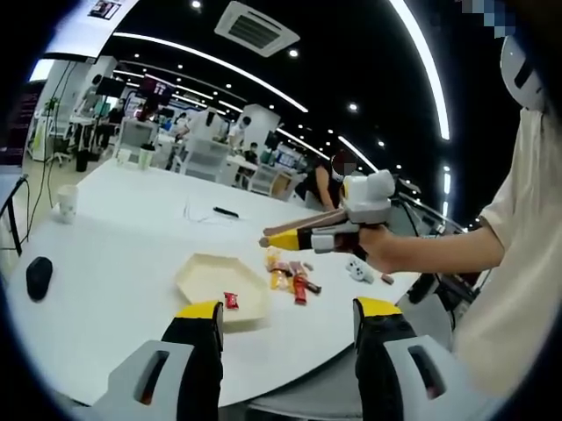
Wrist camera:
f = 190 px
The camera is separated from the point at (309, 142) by 536.9 centimetres.
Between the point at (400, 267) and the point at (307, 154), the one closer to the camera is the point at (400, 267).
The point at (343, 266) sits 81.9 centimetres from the camera.
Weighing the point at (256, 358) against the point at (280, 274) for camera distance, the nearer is the point at (256, 358).
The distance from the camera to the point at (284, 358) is 27.1 centimetres.
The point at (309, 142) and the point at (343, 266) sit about 519.7 centimetres from each other.
